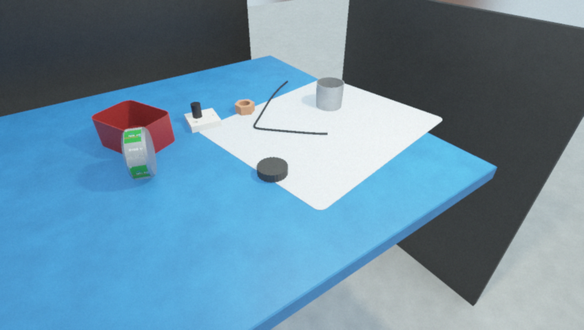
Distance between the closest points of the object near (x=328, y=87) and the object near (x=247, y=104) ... 14.2cm
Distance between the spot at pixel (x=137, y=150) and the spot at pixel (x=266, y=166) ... 20.4cm
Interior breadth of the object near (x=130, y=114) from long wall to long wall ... 8.8cm
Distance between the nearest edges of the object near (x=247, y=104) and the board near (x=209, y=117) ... 4.7cm
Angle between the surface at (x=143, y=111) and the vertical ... 0 deg
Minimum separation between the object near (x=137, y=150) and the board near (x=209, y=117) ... 10.4cm
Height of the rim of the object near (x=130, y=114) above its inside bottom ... 5.7cm
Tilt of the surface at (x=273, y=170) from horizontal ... 0 deg
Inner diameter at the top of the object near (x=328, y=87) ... 6.0cm
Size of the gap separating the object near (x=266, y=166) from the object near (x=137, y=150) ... 16.7cm
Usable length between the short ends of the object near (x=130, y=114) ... 12.0cm
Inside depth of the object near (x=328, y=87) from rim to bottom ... 5.2cm
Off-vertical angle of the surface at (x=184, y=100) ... 90 deg
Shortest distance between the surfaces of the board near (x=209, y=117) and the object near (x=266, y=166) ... 17.3cm
